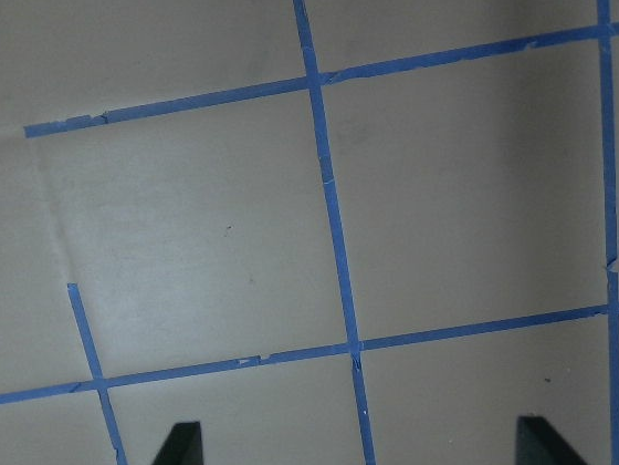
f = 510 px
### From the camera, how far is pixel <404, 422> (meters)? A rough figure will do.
roughly 0.50 meters

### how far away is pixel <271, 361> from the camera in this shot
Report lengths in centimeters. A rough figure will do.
roughly 49 centimeters

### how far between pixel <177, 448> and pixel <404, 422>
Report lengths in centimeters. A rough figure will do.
roughly 41 centimeters

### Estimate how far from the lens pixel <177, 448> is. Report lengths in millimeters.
roughly 127 millimeters

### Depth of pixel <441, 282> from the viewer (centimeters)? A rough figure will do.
roughly 46 centimeters

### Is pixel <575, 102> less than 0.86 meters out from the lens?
yes

